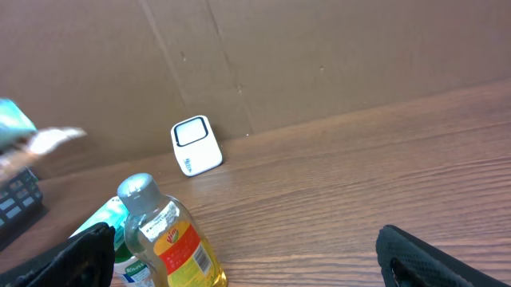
Input: How far to the left or right of where the gripper is pointing is the bottle near (165,240)? A rough figure will do.
Output: 77 mm left, roughly.
Input: gripper cam: up or down to line up with the bottle near (165,240)?
Output: It has to go down to point at the bottle near (165,240).
Input: fingertips to the bottle near (165,240), forward component along the gripper's axis only? A rough figure will do.
Output: 98 mm more.
